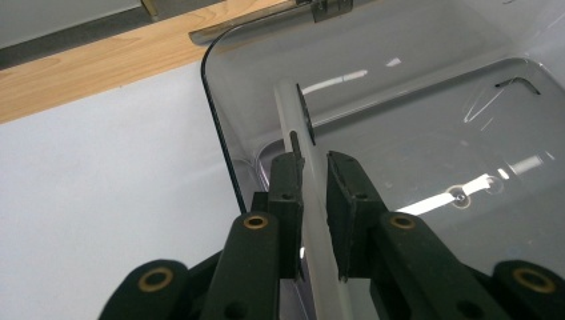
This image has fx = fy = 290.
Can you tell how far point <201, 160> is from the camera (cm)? It's about 20.8 cm away.
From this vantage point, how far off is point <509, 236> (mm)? 166 mm, roughly.
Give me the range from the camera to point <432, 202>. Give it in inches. Estimated at 7.0 in.
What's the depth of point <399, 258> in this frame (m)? Roughly 0.060 m from the viewpoint.
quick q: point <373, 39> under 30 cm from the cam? yes
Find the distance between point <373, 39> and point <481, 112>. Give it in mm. Somewhere around 100 mm.
